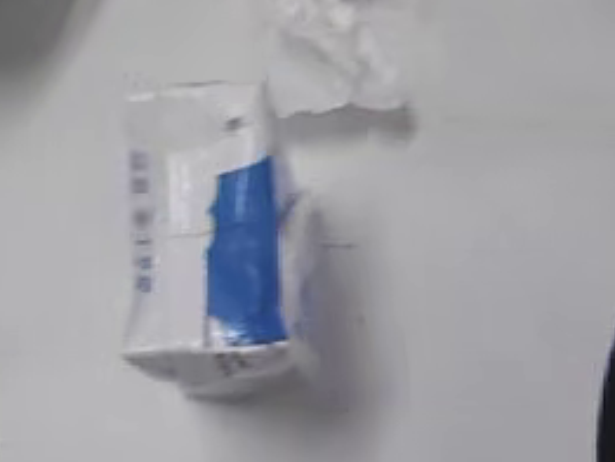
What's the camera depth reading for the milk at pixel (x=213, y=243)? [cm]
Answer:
Depth: 25 cm.
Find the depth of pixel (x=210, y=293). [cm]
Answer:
The depth is 25 cm.
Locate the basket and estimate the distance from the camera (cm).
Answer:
The camera can't see the basket from here.
